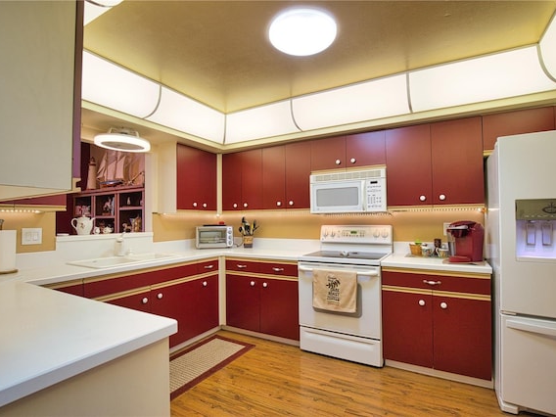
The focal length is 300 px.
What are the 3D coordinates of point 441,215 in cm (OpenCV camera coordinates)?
(155, 7, 277)

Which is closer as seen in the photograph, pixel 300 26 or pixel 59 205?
pixel 300 26

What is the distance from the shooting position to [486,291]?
2092 mm

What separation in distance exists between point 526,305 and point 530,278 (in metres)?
0.18

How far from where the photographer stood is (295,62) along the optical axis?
7.31 ft

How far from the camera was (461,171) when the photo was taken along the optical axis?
248cm

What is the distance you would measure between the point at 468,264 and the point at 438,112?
1276 millimetres

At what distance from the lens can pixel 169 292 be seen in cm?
270

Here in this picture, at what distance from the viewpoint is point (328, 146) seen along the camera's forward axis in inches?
122

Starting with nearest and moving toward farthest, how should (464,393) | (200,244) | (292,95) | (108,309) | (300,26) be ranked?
1. (108,309)
2. (300,26)
3. (464,393)
4. (292,95)
5. (200,244)

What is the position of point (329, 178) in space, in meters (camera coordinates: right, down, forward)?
(0.53, -0.31, 3.03)

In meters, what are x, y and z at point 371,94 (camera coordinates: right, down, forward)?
(0.82, -1.00, 2.59)

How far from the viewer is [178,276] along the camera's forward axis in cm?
279

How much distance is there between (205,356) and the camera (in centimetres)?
269

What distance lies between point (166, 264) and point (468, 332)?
2.48 meters

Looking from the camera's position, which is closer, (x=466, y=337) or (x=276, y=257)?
(x=466, y=337)

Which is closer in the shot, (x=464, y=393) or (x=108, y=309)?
(x=108, y=309)

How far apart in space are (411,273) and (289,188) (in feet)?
5.09

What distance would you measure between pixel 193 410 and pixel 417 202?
2381 millimetres

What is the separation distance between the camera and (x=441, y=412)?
187 cm

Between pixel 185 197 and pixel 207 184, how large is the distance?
386 millimetres

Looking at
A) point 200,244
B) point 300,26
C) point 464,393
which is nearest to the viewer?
point 300,26

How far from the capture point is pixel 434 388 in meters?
2.14
